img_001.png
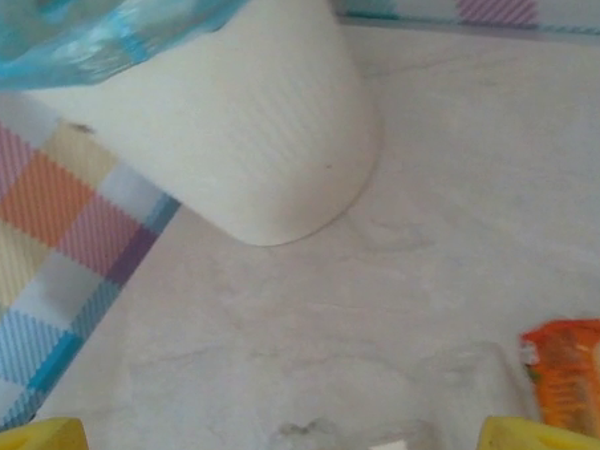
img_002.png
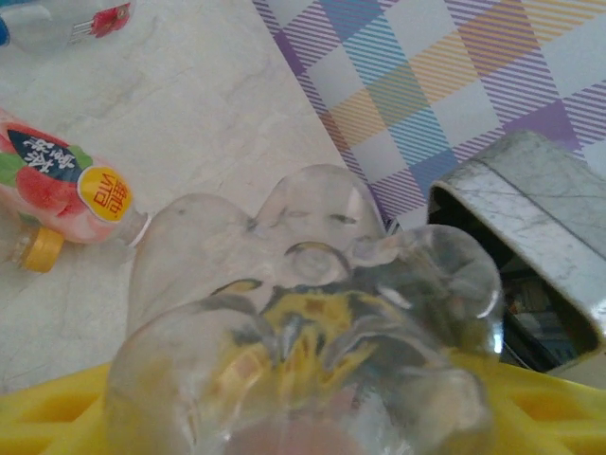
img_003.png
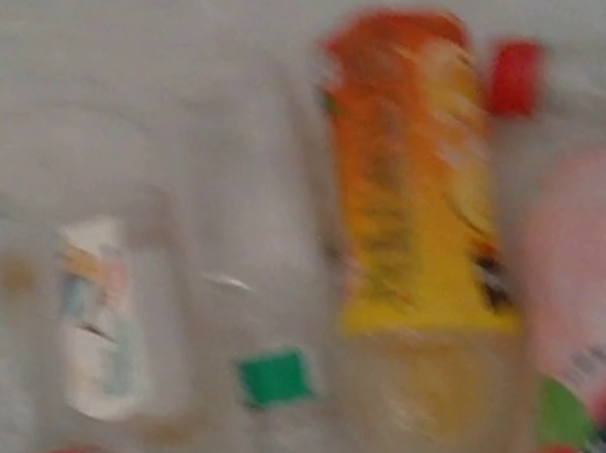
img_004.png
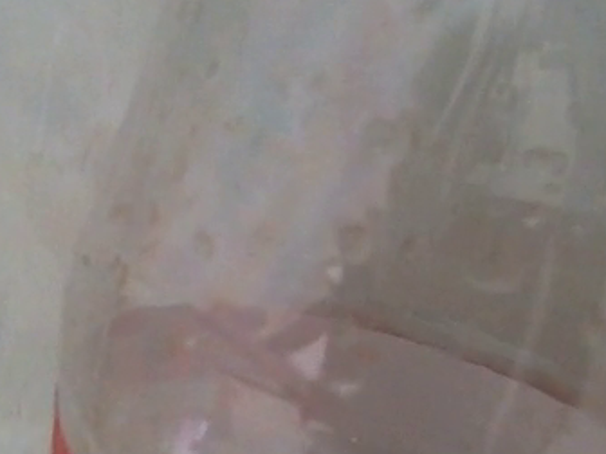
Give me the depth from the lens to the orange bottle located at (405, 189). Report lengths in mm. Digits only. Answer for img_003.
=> 260
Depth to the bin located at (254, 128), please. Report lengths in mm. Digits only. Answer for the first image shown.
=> 407
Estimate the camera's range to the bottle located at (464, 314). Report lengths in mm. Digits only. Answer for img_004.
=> 94
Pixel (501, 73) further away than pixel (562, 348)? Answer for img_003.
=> Yes.
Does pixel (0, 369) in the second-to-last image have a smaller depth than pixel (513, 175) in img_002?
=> No.
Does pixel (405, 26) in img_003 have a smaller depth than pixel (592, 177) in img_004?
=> No.
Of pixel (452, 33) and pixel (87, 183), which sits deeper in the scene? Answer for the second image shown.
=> pixel (452, 33)
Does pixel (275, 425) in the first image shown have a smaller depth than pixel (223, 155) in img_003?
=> No.
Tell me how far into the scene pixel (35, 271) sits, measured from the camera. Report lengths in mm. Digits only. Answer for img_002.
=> 256
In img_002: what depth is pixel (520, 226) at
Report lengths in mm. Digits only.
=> 68
